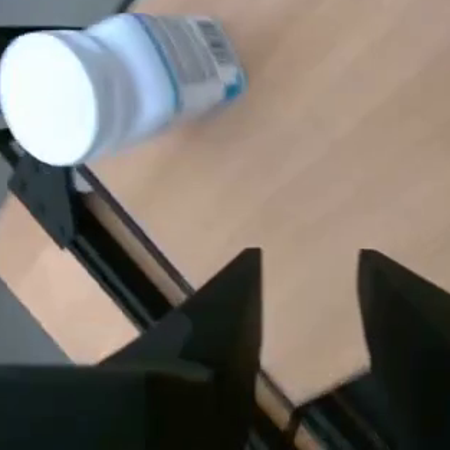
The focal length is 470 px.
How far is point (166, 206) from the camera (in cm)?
23.1
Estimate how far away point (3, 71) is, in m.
0.14
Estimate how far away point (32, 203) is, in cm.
31.6
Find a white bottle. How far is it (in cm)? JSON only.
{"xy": [102, 82], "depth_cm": 13.7}
